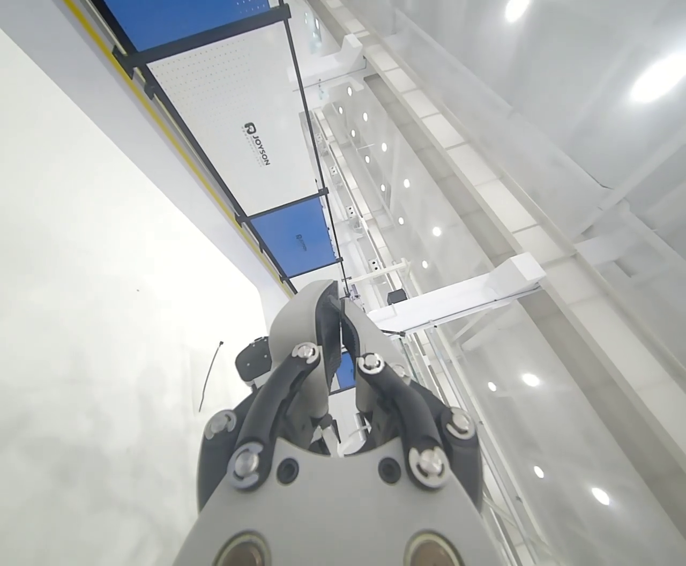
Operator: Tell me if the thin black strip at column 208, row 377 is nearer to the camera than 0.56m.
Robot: Yes
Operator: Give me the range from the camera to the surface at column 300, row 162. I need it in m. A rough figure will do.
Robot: 2.2m
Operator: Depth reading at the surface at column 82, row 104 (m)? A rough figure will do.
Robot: 1.1m
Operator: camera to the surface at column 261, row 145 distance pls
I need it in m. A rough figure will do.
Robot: 2.0m
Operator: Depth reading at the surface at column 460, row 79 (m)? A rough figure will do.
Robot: 3.4m
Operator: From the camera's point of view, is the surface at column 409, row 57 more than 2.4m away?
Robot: Yes
